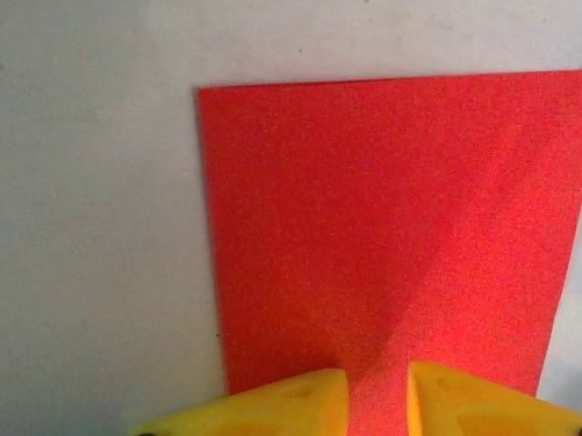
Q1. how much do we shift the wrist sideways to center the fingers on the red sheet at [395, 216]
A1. Right: 5 mm

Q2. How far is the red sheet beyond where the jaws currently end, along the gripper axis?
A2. 6 mm

